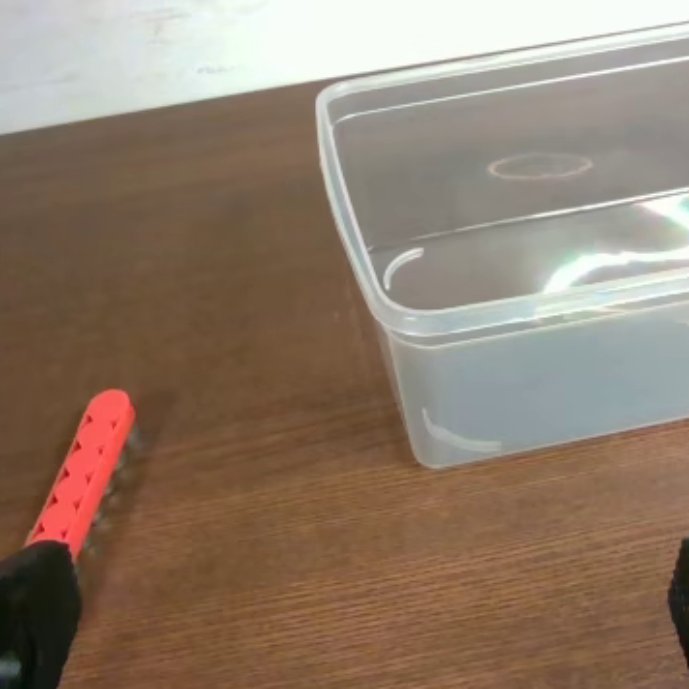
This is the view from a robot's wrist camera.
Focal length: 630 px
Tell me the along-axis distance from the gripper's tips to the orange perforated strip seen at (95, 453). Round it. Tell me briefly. Estimated 15 centimetres.
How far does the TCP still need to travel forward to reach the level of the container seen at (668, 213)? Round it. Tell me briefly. Around 31 centimetres to go.
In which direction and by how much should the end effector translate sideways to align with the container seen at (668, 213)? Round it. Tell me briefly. From here, 18 centimetres to the right.
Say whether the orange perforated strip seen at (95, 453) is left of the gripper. Yep
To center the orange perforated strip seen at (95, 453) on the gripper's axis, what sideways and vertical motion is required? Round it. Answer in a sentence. The gripper should go 12 centimetres to the left and 8 centimetres down.
